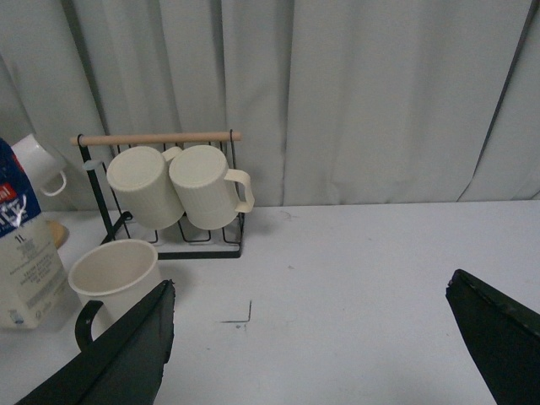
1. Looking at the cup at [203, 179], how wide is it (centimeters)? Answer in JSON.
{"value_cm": 8.7}
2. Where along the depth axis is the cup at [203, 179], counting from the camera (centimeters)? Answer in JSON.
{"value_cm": 41.3}
